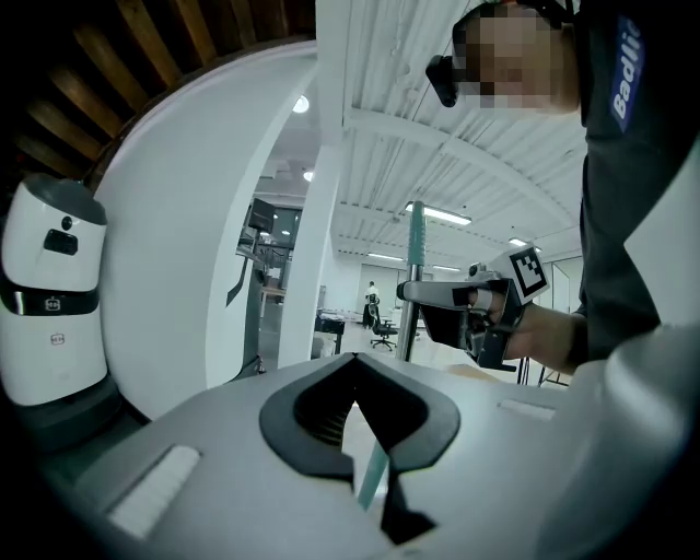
hey which is further back, the point at (340, 284) or the point at (340, 139) The point at (340, 284)
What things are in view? A white and black robot, a person holding a gripper device, a pole with a teal grip, an office chair, white walls and ceiling lights.
Estimate the true distance between the point at (317, 261) and the pole at (413, 253). 3.9 feet
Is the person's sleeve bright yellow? No, it's dark.
The point at (386, 290) — depth? 19.7 feet
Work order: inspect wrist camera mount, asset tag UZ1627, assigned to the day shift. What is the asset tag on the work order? The asset tag is UZ1627.
From the camera's point of view, is the pole at (413, 253) or the point at (363, 238) farther away? The point at (363, 238)
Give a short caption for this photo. Gripper demonstration in a bright white office
